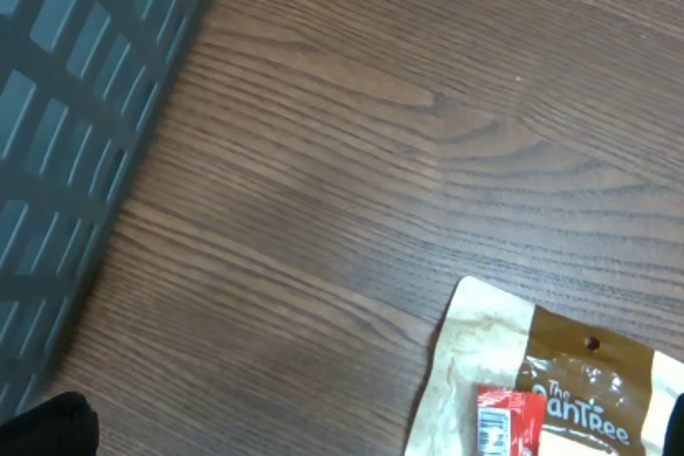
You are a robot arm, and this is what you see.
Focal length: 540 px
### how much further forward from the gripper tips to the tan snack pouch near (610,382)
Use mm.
145 millimeters.

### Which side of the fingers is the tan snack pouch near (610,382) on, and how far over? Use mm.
Right 124 millimeters.

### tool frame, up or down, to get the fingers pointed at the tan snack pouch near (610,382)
Down.

